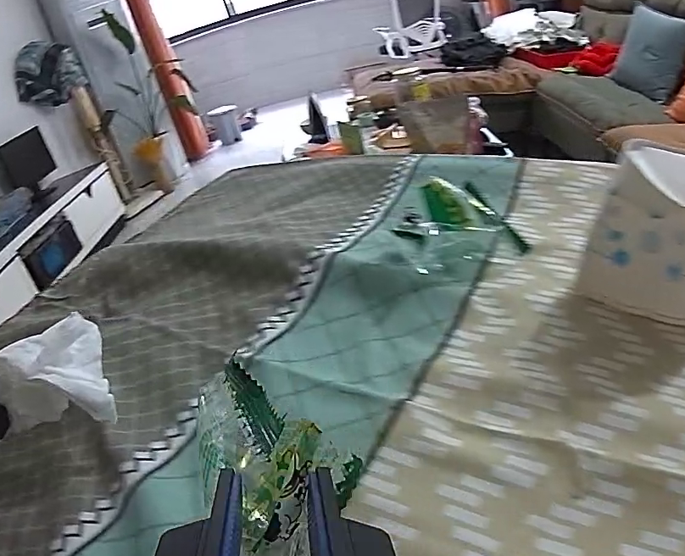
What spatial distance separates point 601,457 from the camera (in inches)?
6.22

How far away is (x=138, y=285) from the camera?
0.33 meters

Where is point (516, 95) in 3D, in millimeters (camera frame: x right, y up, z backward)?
(758, 795, -2064)

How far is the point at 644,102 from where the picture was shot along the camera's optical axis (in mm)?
1579

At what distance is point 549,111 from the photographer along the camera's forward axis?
191.8 cm

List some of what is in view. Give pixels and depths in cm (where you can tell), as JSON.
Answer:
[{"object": "clear green-printed wrapper", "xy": [271, 456]}, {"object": "white cup-shaped tissue holder", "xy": [665, 244], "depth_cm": 19.6}]

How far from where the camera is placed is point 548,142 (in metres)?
2.02

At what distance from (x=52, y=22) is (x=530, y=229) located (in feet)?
11.61

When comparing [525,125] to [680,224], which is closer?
[680,224]

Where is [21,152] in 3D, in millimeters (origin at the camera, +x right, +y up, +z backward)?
(-1635, 718, -2307)

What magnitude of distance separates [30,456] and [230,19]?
4.90 m

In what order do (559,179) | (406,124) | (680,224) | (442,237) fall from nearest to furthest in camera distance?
(680,224)
(442,237)
(559,179)
(406,124)

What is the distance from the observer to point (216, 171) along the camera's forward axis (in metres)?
3.19

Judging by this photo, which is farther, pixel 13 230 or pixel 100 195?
pixel 100 195

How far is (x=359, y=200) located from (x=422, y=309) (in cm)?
13.8

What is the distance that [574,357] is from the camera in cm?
20.3

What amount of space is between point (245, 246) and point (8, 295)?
1868 mm

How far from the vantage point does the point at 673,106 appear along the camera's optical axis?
4.711 feet
